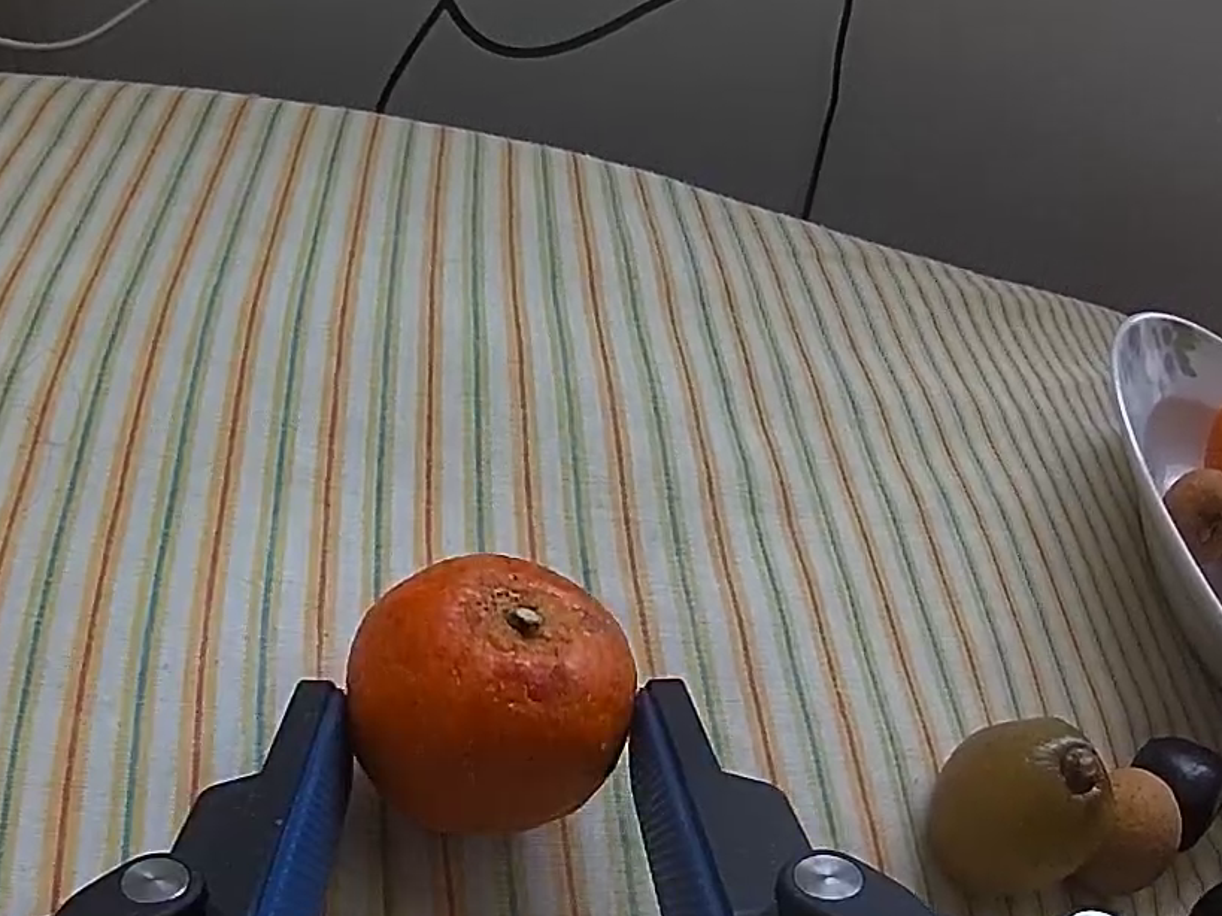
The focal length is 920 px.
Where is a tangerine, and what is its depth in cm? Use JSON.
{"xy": [490, 715], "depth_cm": 10.6}
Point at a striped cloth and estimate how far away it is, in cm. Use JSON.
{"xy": [61, 402], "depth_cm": 15.8}
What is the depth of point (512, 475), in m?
0.174
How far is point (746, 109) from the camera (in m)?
0.387
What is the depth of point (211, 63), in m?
0.351
